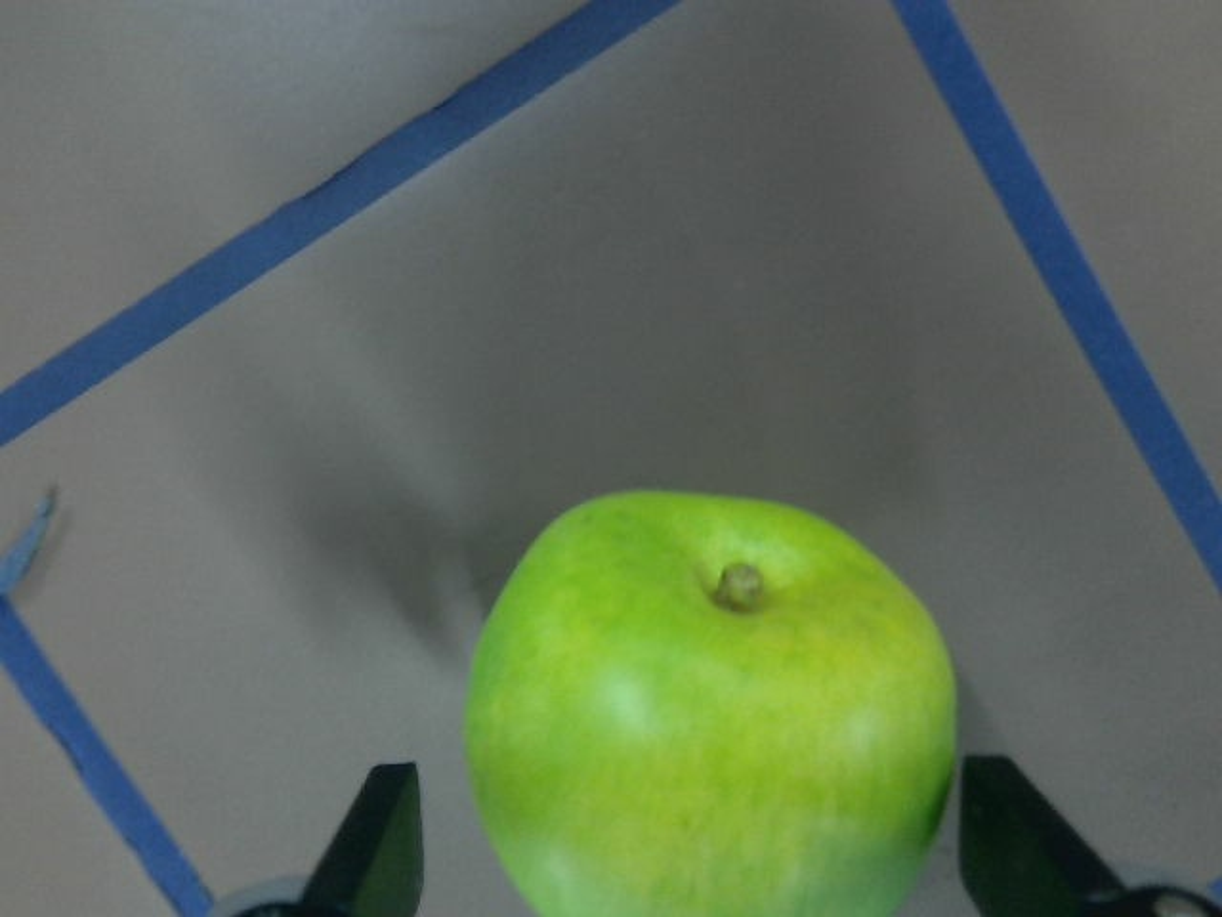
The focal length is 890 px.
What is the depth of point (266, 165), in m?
0.192
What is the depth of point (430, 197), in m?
0.193
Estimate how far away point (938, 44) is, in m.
0.188
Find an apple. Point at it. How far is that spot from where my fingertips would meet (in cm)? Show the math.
Where the fingertips would meet: at (684, 779), depth ≈ 16.0 cm
Apple: at (711, 725), depth ≈ 14.2 cm
Ahead = object depth - fingertip depth = 14.2 - 16.0 = -1.8 cm
Right of the fingertips ≈ 0.3 cm
Down from the fingertips ≈ -1.5 cm
Total distance = √(ahead² + right² + down²) = √((-1.8)² + 0.3² + (-1.5)²) = 2.4 cm
